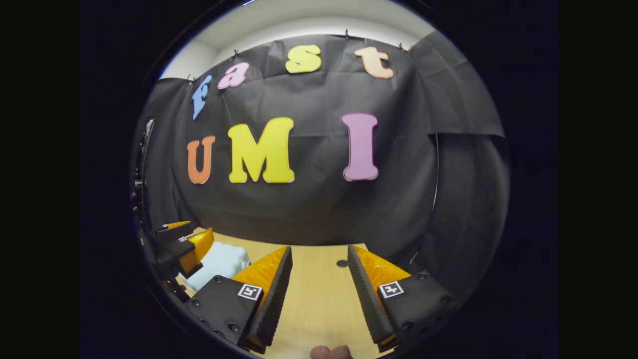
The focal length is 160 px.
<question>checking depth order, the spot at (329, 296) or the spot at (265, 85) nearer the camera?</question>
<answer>spot at (329, 296)</answer>
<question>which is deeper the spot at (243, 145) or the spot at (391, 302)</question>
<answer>spot at (243, 145)</answer>
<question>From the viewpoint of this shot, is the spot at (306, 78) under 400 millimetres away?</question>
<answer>No</answer>
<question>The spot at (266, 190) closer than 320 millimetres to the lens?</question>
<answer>No</answer>
